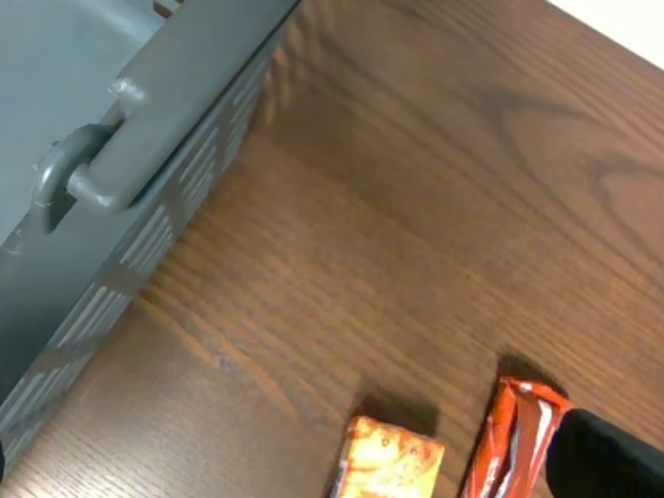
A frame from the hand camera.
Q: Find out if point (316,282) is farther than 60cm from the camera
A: no
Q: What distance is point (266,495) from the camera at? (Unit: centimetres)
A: approximately 35.1cm
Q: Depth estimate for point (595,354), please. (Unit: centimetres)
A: approximately 40.0cm
